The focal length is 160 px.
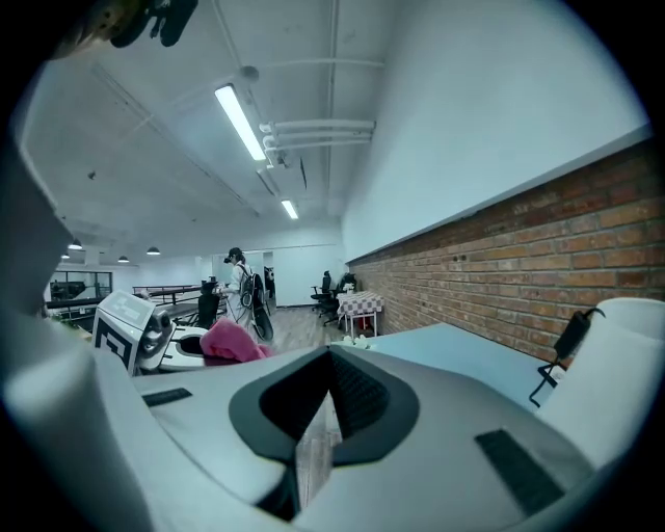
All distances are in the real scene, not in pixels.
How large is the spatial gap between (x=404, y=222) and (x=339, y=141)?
136.6 cm

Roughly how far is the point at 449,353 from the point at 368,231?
189.5cm

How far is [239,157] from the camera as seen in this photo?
7.662 ft

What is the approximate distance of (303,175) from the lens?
2509mm

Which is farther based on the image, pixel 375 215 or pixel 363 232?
pixel 363 232

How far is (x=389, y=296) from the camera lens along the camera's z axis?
78.49 inches

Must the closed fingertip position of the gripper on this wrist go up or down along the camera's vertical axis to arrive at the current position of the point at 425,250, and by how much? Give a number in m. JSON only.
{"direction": "up", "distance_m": 0.157}

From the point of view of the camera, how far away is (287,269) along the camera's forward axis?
5189 mm

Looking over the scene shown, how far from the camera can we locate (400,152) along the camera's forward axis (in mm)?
1065

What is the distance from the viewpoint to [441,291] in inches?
39.22

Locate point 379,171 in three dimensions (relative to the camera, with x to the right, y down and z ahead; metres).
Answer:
(0.524, -1.022, 1.552)

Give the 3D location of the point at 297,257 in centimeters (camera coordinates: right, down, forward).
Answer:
(-118.8, -21.9, 520.9)

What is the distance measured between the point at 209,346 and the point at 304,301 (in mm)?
5183

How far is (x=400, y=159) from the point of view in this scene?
1096mm

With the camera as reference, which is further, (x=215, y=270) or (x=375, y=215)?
(x=215, y=270)

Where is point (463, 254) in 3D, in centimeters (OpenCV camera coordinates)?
(78.3, -5.7, 76.9)

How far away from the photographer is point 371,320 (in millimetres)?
2764

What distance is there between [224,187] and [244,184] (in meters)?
0.499

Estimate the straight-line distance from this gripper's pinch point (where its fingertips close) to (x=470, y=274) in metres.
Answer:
1.014

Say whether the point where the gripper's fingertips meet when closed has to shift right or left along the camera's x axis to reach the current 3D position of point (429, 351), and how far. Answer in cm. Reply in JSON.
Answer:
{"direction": "right", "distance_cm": 49.0}

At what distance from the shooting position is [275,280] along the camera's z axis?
5173mm

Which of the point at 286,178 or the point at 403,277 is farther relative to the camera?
the point at 286,178

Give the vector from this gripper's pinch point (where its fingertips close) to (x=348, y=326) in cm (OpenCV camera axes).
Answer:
(32.5, 121.2, 287.4)

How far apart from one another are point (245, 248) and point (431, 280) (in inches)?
221.60

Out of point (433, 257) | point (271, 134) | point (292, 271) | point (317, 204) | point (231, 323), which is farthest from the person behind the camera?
point (292, 271)

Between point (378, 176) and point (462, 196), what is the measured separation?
122.8 cm

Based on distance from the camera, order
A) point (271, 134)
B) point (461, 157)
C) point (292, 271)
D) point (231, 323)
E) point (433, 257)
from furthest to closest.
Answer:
point (292, 271) → point (271, 134) → point (433, 257) → point (461, 157) → point (231, 323)
